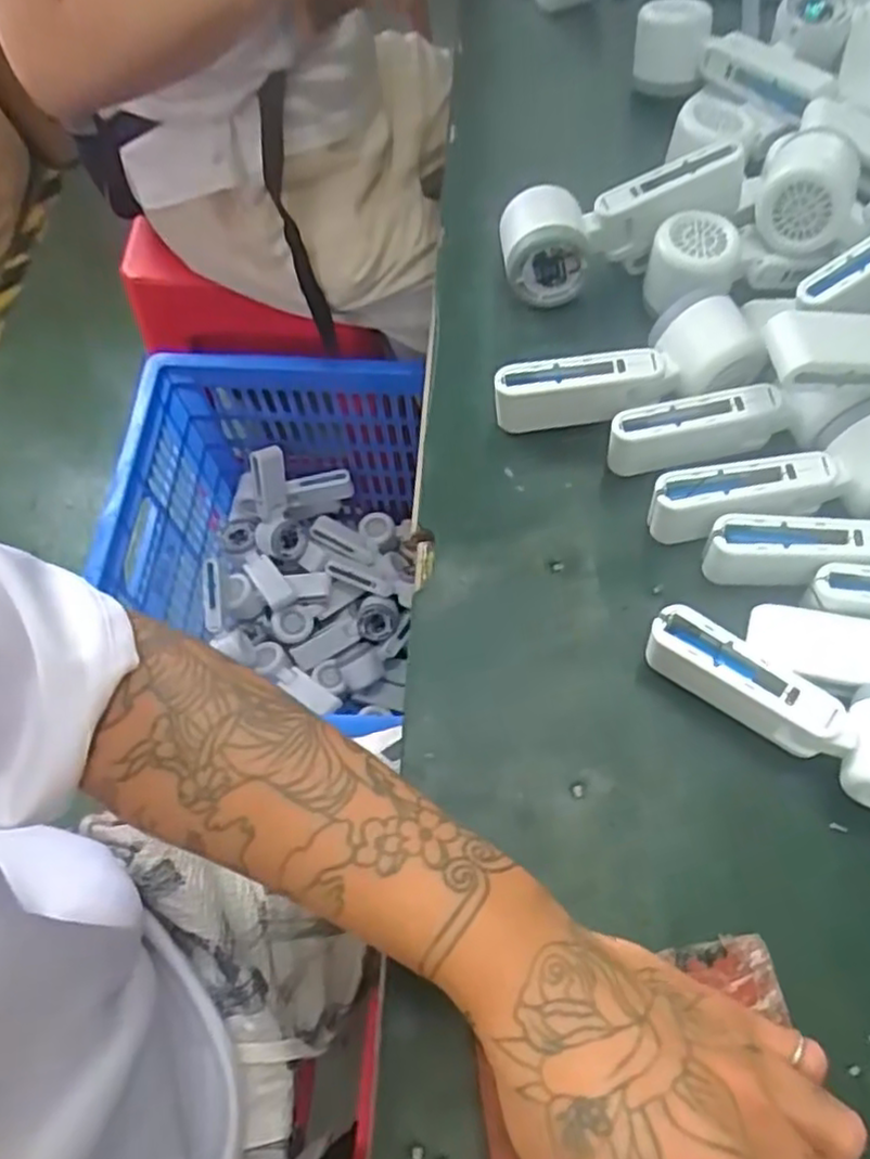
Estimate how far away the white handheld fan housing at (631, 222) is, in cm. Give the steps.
Edge pixels: (502, 257), (741, 200)
Physical span ≈ 16.6 cm
Apparent span = sqrt((741 - 502)^2 + (257 - 200)^2) = 246 px
Focal length ≈ 740 px
Distance = focal length * physical span / apparent span = 740 * 16.6 / 246 = 49.9 cm
